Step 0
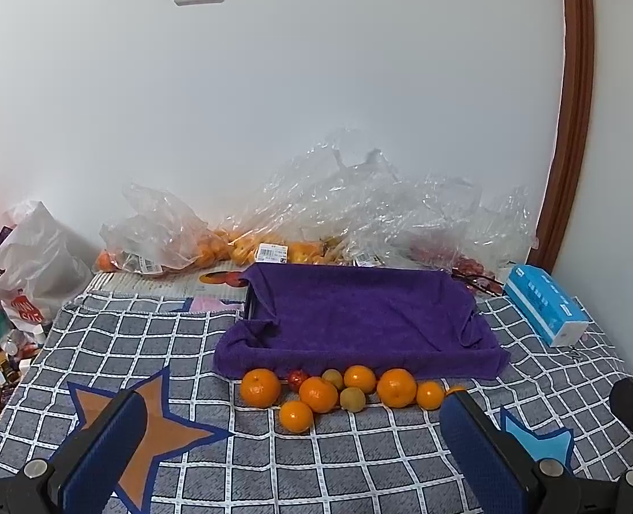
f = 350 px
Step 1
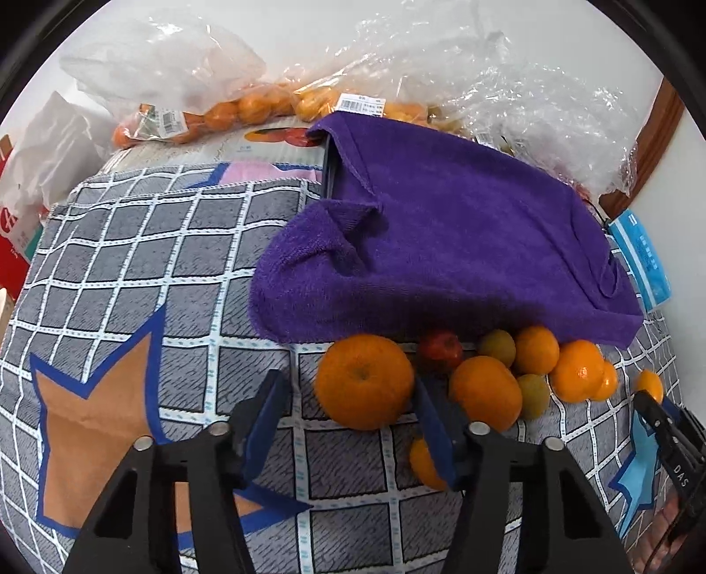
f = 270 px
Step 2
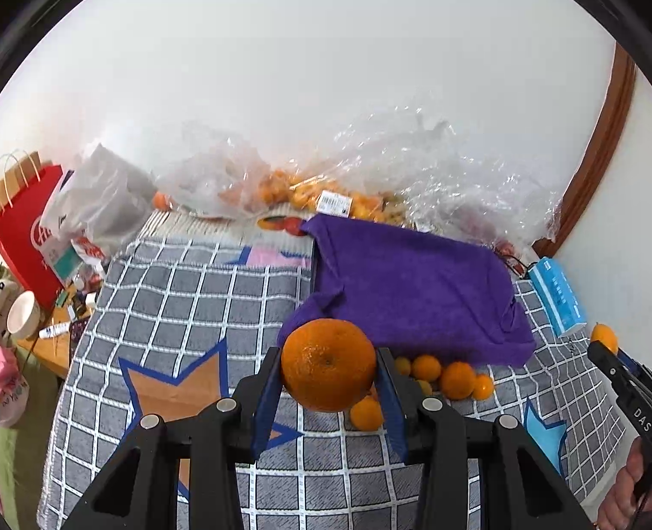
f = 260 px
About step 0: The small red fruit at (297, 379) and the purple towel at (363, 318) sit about 16 cm from each other.
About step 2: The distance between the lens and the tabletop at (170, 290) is 29 cm.
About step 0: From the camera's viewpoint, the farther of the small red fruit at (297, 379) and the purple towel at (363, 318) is the purple towel.
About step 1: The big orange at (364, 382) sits 10 cm from the camera.
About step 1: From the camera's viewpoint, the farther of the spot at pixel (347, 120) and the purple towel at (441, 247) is the spot at pixel (347, 120).
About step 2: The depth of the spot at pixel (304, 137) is 44 cm.
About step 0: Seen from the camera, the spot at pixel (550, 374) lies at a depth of 39 cm.
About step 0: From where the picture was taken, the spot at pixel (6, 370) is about 48 cm away.
